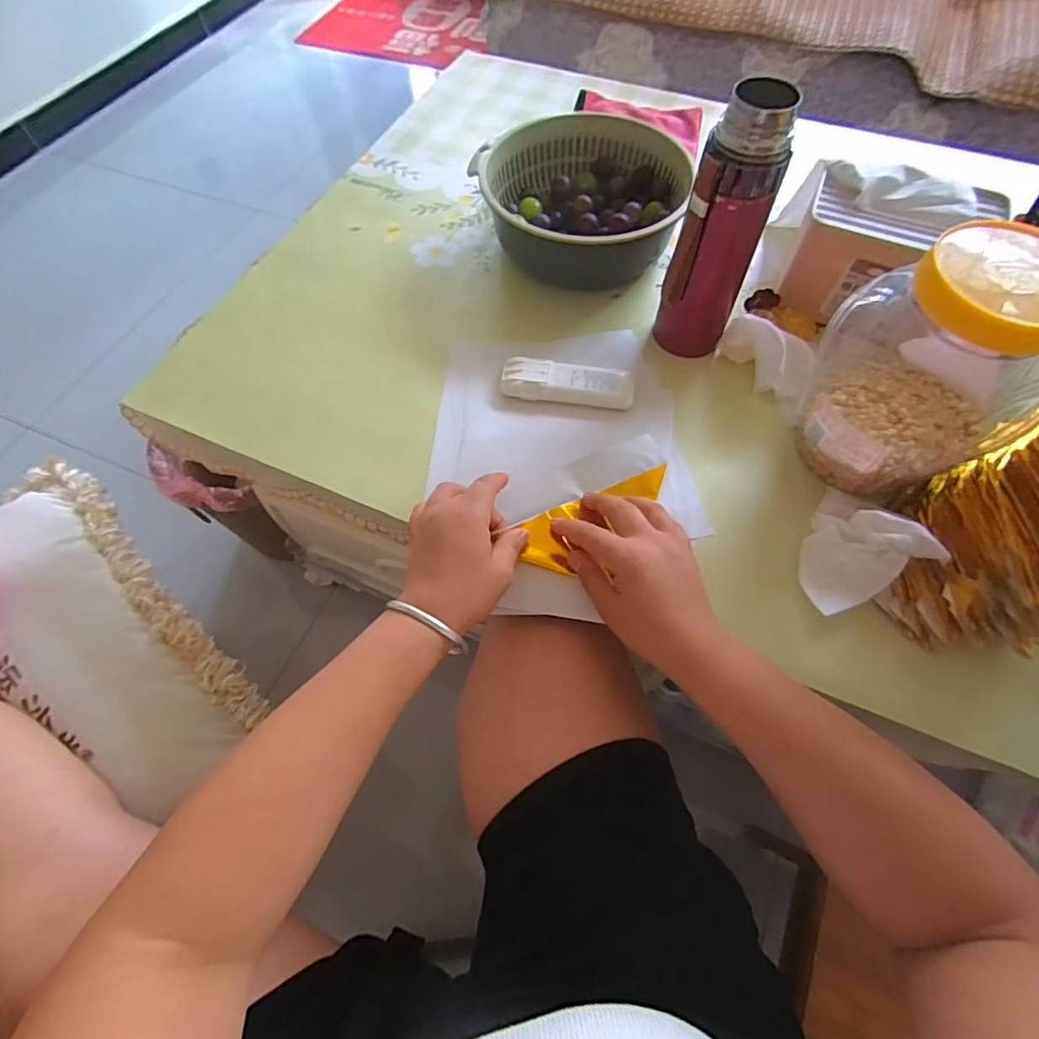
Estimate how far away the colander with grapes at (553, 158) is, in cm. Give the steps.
Edge pixels: (468, 175), (694, 175)
True size ~ 25.5 cm
Apparent size = 694 - 468 = 226 px
Focal length ~ 540 px
Depth = focal length * true size / apparent size = 540 * 25.5 / 226 = 60.9 cm
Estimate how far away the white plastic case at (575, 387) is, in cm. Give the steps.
Edge pixels: (500, 375), (633, 393)
True size ~ 12.9 cm
Apparent size = sqrt((633 - 500)**2 + (393 - 375)**2) = 134 px
Depth = focal length * true size / apparent size = 540 * 12.9 / 134 = 52.0 cm
